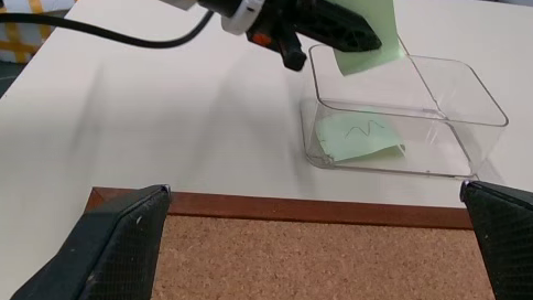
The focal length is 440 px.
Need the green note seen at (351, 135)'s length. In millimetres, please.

I'd guess 61 millimetres.

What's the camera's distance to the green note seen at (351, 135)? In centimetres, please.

Around 33.6 centimetres.

